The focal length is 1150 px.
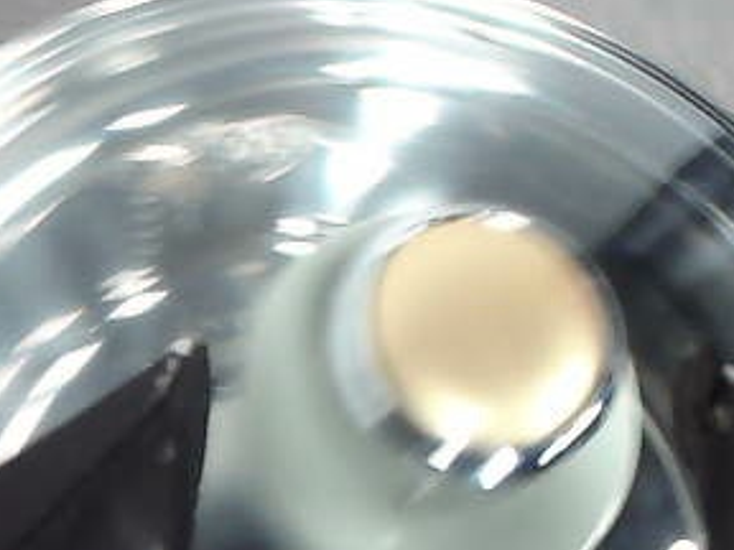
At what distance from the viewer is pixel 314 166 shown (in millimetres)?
294

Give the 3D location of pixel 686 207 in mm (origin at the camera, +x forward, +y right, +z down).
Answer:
(287, 81, -17)

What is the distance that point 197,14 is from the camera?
0.896 ft

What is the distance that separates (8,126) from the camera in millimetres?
255

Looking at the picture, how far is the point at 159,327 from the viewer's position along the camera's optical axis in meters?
0.301

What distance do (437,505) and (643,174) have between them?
0.134 m

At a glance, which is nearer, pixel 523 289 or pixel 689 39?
pixel 523 289

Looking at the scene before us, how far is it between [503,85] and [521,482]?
0.442ft

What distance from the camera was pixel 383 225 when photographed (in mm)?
198

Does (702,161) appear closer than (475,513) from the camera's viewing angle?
No

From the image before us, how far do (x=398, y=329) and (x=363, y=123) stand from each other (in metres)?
0.117

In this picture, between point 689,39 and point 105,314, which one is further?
point 689,39

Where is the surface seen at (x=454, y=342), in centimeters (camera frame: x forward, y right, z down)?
(18.2, 1.4, 1.0)

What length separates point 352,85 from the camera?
0.285 m

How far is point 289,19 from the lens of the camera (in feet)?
0.911

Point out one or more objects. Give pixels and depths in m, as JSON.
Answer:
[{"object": "pale-green knob", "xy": [470, 411], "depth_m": 0.177}]

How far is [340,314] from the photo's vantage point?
0.187 m

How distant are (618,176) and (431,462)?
13.4 cm
